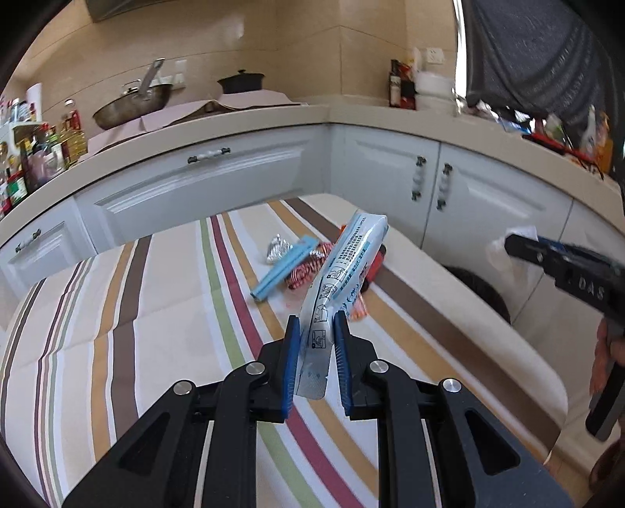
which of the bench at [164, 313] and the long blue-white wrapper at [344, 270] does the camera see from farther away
The bench
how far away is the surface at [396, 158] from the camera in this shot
Around 0.579 m
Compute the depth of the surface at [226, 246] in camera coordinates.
Around 0.314 m
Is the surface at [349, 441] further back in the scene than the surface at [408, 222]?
No
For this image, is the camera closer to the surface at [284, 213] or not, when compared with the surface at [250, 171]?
Yes
